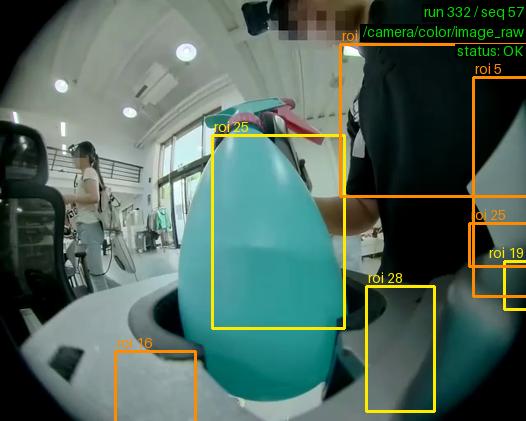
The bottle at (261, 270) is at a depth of 0.06 metres.
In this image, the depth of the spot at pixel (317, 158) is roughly 2.35 metres.
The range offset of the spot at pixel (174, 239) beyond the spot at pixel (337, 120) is 1.69 metres.
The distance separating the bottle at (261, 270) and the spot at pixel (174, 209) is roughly 4.97 metres.
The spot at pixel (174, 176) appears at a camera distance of 3.79 metres.
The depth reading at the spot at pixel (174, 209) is 3.88 metres.
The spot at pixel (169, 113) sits 2.94 metres from the camera.
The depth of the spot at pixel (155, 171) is 3.78 metres.
